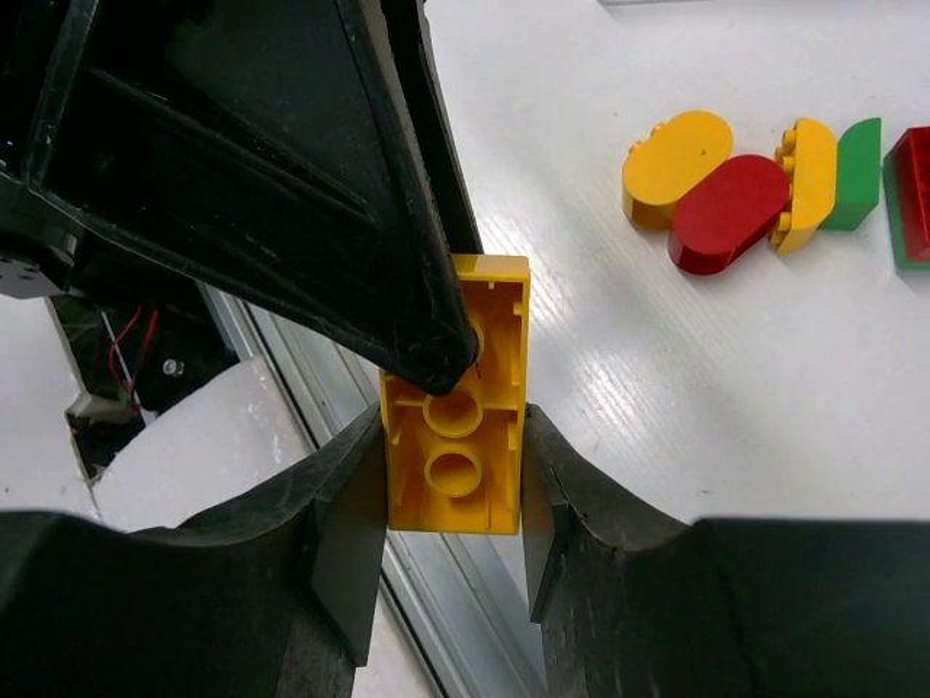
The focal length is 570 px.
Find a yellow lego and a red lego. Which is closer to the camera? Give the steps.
Yellow lego: at (454, 447), depth ≈ 12.7 cm
Red lego: at (734, 207), depth ≈ 28.9 cm
Comparison: 12.7 < 28.9
Answer: yellow lego
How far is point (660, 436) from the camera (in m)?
0.300
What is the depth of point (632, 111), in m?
0.350
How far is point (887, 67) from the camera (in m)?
0.320
